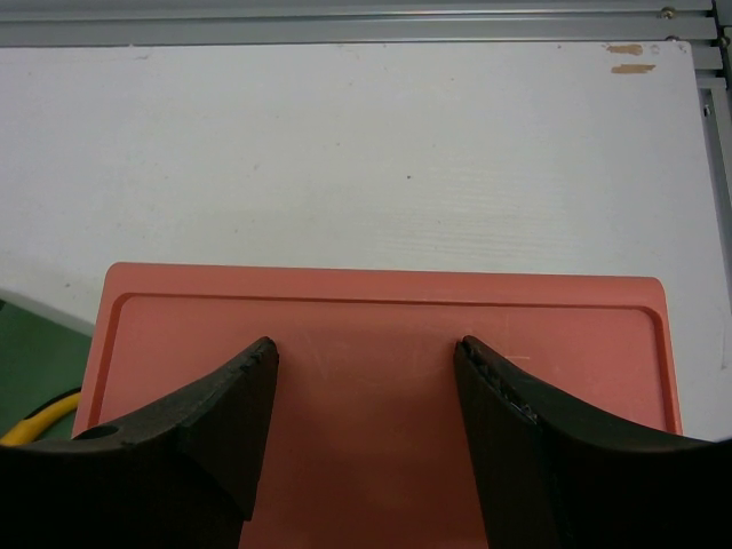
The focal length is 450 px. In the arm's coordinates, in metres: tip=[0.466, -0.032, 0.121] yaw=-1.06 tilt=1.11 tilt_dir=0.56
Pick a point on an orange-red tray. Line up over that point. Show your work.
Orange-red tray: pixel (367, 469)
Spot straight below the gripper: (366, 349)
Error right in the picture ≈ -0.001 m
Error up in the picture ≈ -0.038 m
Picture right, in the arm's axes = (cos(yaw), sin(yaw)) = (cos(-1.06), sin(-1.06)) = (0.489, -0.872)
Picture up, in the arm's axes = (-sin(yaw), cos(yaw)) = (0.872, 0.489)
Move = error right · picture right + error up · picture up = -0.001 · (0.489, -0.872) + (-0.038) · (0.872, 0.489) = (-0.034, -0.018) m
New position = tip + move = (0.466, -0.032) + (-0.034, -0.018) = (0.432, -0.050) m
Length of the move = √((-0.034)² + (-0.018)²) = 0.038 m
Lined up already (within 0.02 m)? 0.038 ≥ 0.02, so no
